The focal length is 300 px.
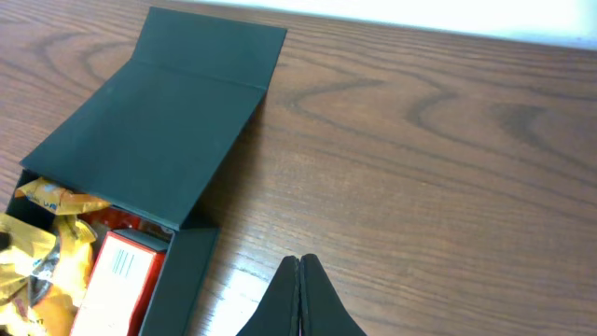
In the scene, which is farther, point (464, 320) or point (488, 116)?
point (488, 116)

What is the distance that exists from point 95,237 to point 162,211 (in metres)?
0.104

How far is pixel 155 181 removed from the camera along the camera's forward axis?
28.5 cm

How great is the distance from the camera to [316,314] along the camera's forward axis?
0.203 feet

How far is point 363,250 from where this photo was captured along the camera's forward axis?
30.1cm

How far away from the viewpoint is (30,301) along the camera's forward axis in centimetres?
28.8

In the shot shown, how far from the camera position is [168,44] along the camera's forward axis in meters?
0.392

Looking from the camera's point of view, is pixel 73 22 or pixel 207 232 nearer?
pixel 207 232

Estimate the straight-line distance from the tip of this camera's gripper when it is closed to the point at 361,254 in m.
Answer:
0.223

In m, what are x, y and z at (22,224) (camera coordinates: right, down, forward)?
(-0.271, 0.058, 0.297)

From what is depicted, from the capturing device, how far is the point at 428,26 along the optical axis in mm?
321

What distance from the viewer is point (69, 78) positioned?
0.421 meters

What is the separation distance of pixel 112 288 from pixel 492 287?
343 mm

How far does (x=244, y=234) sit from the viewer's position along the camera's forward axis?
13.01 inches

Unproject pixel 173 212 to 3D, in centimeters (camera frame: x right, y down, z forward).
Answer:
(-10.7, 4.0, 26.5)

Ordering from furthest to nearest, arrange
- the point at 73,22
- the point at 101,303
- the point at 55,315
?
the point at 73,22
the point at 55,315
the point at 101,303

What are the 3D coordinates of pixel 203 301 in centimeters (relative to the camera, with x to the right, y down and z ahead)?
(-10.0, 14.8, 33.0)

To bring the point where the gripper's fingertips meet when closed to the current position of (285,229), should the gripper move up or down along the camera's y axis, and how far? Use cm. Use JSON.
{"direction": "down", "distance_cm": 3.2}

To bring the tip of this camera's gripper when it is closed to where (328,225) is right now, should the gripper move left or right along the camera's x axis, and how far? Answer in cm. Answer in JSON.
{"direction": "right", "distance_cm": 3.4}

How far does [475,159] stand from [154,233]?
336mm

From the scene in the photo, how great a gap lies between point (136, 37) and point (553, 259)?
1.738ft

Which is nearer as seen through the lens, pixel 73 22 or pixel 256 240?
pixel 256 240

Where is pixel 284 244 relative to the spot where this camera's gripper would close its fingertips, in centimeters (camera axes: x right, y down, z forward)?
(-1.1, 4.7, 22.5)

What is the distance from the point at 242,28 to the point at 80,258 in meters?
0.308

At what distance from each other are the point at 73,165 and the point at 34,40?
287 mm

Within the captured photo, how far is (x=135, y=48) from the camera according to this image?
0.402 metres

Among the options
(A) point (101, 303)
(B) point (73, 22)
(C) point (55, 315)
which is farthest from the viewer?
(B) point (73, 22)
